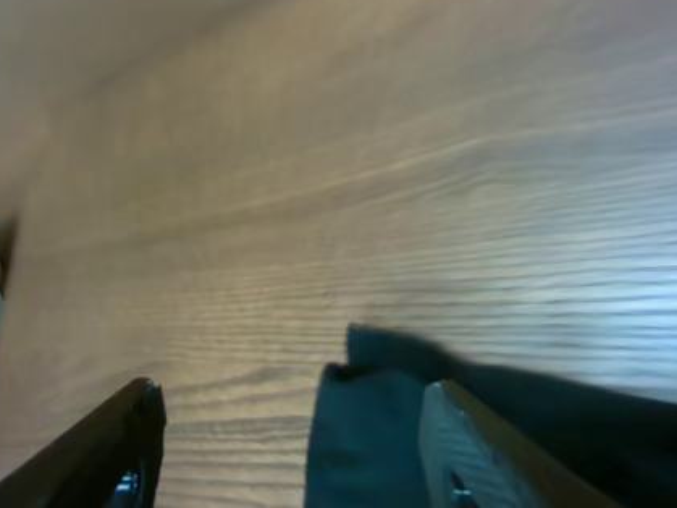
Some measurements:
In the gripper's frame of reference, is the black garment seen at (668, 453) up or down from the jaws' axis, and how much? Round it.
down 7 centimetres
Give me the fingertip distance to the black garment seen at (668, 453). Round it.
15 centimetres
